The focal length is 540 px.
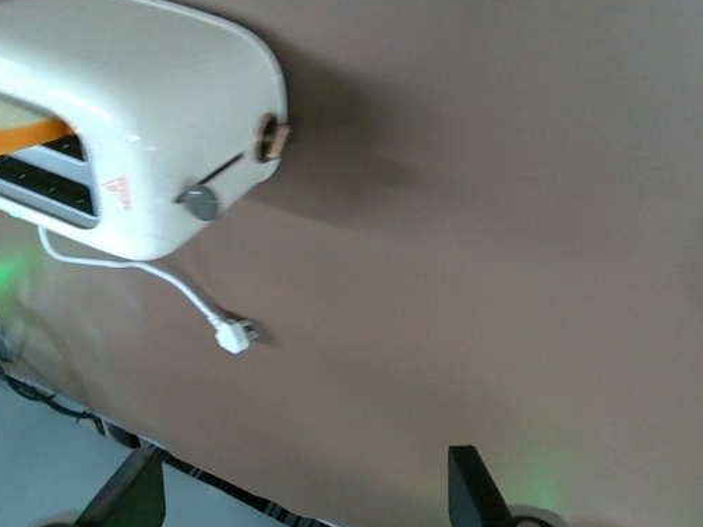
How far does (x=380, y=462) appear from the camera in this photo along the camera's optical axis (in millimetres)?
664

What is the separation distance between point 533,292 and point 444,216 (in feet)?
0.317

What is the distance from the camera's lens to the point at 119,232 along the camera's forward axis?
34.8 centimetres

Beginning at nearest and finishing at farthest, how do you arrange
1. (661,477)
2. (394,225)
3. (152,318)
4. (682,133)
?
(682,133) < (394,225) < (661,477) < (152,318)

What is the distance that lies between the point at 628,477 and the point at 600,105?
0.366 metres

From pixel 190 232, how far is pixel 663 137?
1.036 ft

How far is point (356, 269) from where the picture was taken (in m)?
0.507

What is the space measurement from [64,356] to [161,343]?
0.824 feet

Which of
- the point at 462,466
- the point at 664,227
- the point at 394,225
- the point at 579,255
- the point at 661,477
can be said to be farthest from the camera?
the point at 661,477

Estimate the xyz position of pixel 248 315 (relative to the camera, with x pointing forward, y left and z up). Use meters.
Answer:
(0.608, 0.116, -0.059)

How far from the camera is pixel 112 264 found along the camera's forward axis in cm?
65.0

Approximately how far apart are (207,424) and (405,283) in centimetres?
45.2

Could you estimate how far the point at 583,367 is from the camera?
46.6cm

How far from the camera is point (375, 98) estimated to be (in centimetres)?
40.5

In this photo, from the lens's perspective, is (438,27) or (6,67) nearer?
(6,67)

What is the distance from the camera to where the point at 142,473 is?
128mm

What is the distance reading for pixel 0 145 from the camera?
300 millimetres

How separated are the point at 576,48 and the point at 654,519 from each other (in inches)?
18.34

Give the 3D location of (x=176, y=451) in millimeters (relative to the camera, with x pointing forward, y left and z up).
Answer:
(877, 288, -309)

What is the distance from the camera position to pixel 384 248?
0.480 meters

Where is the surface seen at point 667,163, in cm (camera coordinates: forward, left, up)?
(35.0, -20.5, 6.5)

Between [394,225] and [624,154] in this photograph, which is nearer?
[624,154]

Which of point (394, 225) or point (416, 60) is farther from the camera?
point (394, 225)
